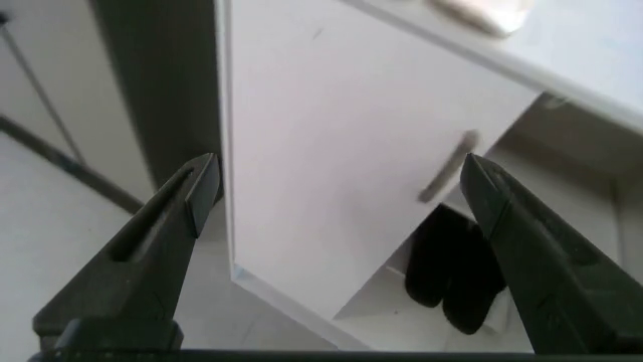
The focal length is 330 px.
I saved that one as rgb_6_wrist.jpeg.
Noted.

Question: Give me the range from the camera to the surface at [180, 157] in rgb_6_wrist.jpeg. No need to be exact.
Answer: 78 cm

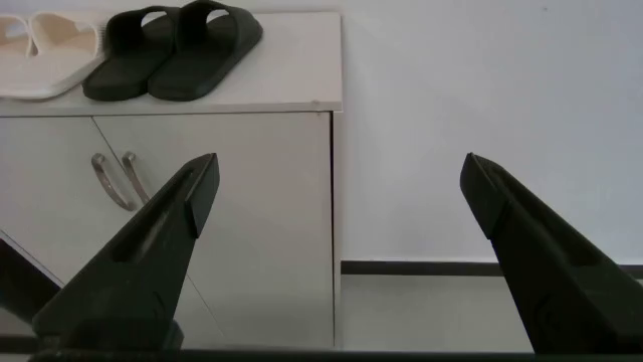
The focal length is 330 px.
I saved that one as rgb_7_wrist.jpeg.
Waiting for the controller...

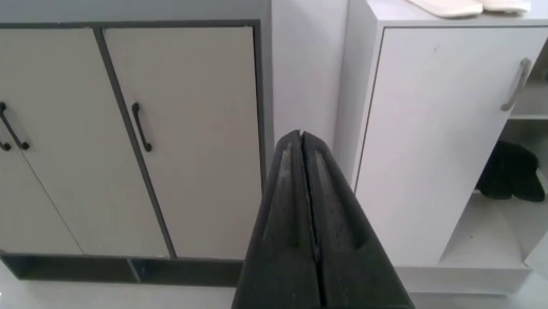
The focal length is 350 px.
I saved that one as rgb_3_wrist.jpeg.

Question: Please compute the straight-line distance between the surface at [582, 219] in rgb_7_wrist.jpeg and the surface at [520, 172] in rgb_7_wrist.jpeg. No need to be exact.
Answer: 33 cm

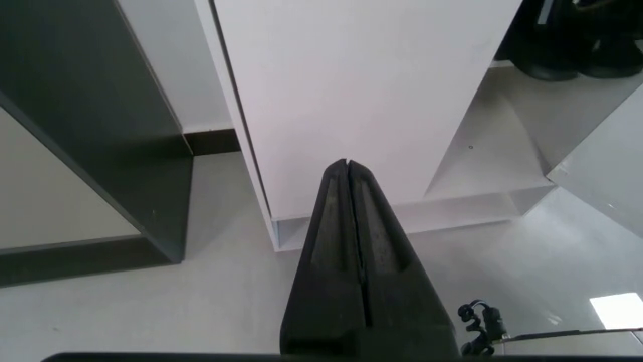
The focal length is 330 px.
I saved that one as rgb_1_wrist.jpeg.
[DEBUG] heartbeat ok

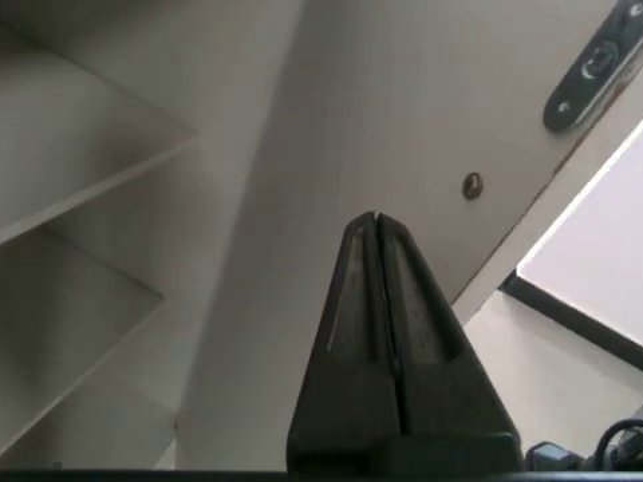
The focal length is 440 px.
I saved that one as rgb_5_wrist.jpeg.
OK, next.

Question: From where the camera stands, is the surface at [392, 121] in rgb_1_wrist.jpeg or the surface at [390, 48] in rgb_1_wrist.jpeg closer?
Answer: the surface at [390, 48] in rgb_1_wrist.jpeg

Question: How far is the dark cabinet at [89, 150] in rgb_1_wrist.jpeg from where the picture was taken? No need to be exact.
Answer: 37 cm

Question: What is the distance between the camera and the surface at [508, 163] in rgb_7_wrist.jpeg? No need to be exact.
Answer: 79 cm

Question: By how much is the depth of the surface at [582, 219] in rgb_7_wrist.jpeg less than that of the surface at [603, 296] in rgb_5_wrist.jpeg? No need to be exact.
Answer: 28 cm

